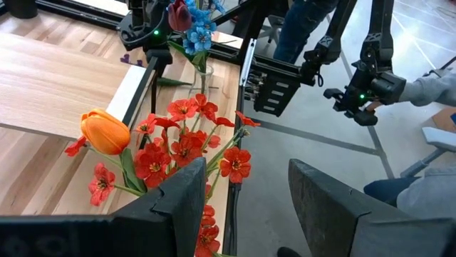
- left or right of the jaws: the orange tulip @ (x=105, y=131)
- left
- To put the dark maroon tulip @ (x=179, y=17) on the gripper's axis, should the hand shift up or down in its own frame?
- up
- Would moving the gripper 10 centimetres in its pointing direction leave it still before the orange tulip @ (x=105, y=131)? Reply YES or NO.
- NO
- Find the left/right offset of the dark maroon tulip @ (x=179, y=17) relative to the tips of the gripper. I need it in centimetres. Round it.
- 9 centimetres to the left
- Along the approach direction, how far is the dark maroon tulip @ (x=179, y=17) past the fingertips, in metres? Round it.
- 0.31 metres
